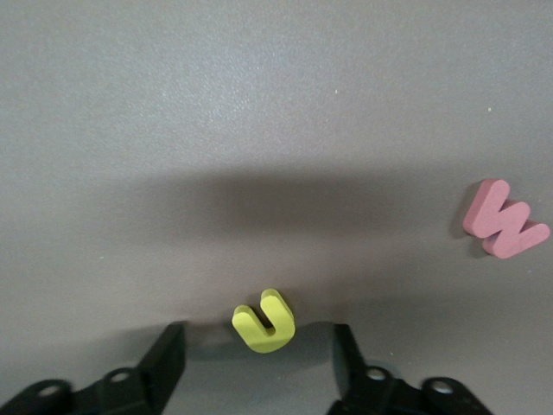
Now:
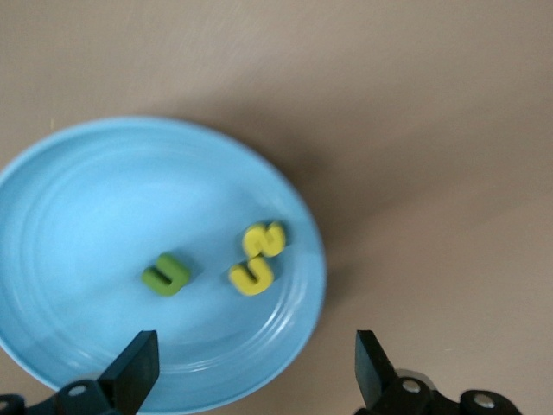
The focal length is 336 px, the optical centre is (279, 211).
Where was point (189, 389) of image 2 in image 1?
out of view
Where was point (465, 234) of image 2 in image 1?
out of view
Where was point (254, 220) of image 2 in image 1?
out of view
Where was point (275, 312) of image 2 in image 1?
out of view
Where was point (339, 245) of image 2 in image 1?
out of view
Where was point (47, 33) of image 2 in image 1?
out of view
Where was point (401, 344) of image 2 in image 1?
out of view
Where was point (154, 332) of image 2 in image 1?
on the gripper
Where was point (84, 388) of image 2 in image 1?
on the gripper
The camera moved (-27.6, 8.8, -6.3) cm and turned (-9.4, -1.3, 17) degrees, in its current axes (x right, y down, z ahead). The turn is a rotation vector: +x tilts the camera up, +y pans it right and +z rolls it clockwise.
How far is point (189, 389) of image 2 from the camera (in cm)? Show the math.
In image 1: out of view, so can't triangulate
Depth ≈ 23.4 cm
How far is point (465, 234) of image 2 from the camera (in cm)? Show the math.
In image 1: out of view, so can't triangulate
Depth ≈ 23.3 cm
